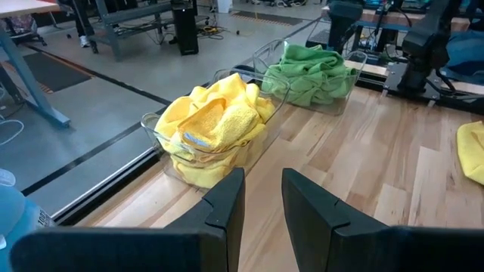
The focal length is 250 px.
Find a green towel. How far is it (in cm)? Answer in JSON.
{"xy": [311, 68], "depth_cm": 56.4}
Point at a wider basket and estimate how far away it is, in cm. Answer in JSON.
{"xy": [195, 165], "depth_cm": 37.2}
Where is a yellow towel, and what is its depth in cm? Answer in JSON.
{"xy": [471, 131], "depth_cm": 50.6}
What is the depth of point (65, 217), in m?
0.355
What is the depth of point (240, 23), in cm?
484.1
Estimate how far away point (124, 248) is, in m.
0.035
